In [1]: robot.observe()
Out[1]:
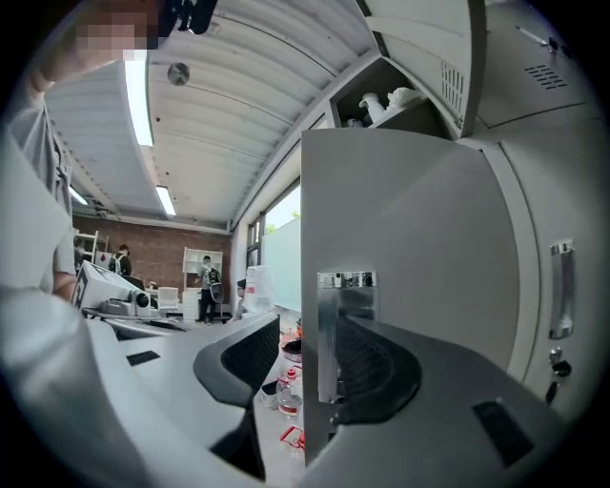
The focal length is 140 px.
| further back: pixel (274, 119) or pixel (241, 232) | Pixel (241, 232). |
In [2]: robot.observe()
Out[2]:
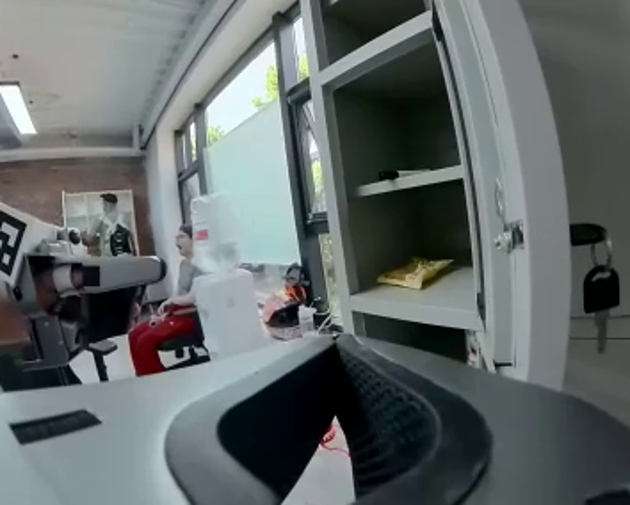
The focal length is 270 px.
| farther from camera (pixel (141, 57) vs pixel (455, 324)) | Pixel (141, 57). |
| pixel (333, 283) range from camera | 1.7 metres. |
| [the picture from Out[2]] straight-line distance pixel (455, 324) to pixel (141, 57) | 3.2 metres. |
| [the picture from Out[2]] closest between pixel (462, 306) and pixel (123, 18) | Pixel (462, 306). |
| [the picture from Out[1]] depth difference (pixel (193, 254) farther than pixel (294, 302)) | 1.7 metres. |
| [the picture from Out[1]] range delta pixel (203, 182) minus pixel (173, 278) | -0.9 metres. |
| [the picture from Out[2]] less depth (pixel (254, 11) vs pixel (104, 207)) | Pixel (254, 11). |
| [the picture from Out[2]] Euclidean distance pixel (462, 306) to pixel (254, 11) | 2.1 metres. |
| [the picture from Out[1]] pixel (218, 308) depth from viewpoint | 3.6 metres. |
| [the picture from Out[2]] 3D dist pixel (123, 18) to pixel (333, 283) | 2.6 metres. |
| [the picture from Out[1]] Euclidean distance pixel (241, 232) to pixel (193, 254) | 1.6 metres. |
